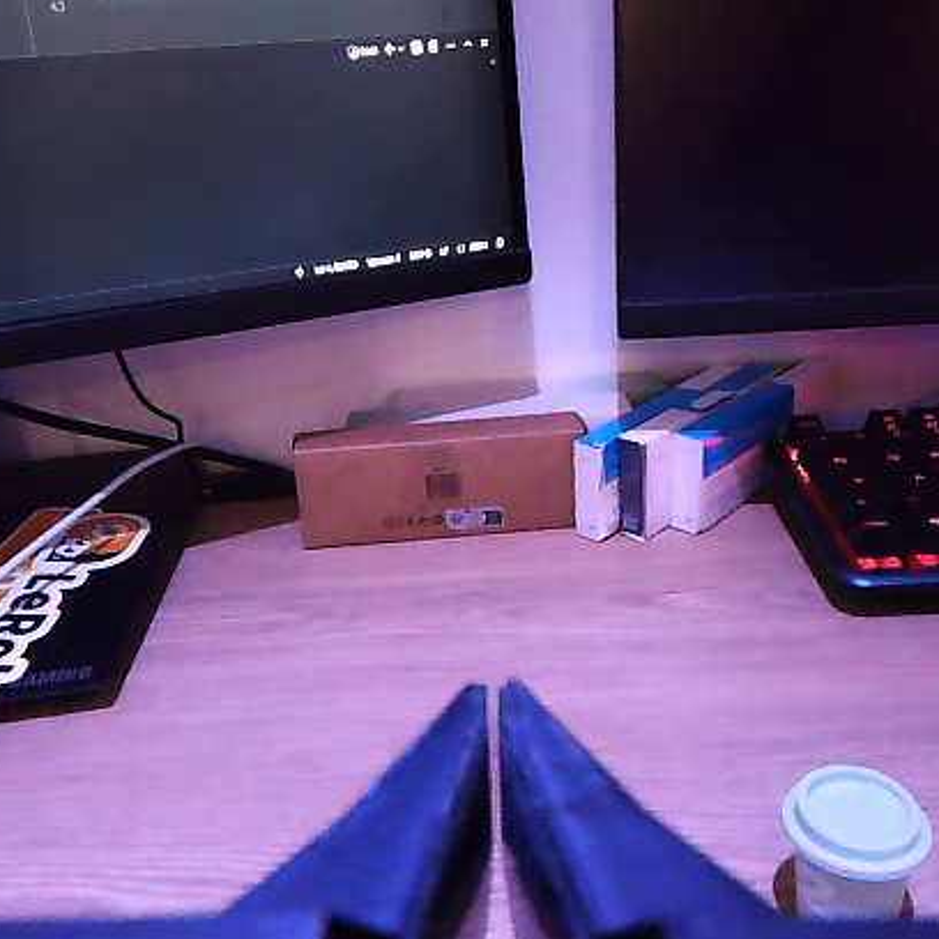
How big is the cardboard box at column 475, row 475 along its longest side?
137 millimeters.
Please report the distance between the lens and the cup at column 859, row 827.
278 millimeters.
In the real world, how wide is the cardboard box at column 475, row 475?
57 millimeters.
